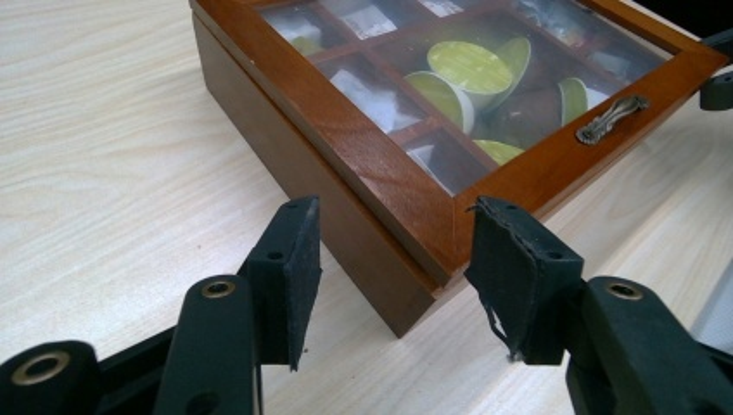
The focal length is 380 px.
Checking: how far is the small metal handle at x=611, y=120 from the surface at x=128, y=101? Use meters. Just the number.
0.26
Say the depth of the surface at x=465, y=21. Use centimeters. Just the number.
24
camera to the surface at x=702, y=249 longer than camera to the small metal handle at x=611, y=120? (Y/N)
Y
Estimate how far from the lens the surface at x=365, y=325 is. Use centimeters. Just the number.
17
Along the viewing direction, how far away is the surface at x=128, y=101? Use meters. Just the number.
0.22
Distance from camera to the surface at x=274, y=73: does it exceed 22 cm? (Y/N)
N
